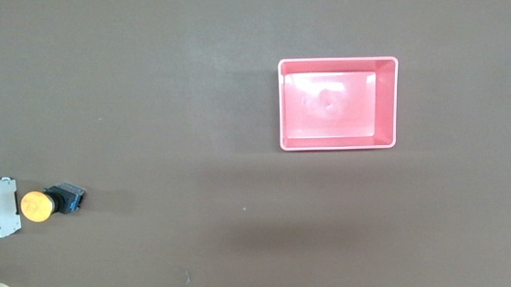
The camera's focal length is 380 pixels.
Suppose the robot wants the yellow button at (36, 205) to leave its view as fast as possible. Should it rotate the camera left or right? right
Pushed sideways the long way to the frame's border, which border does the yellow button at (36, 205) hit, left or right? right
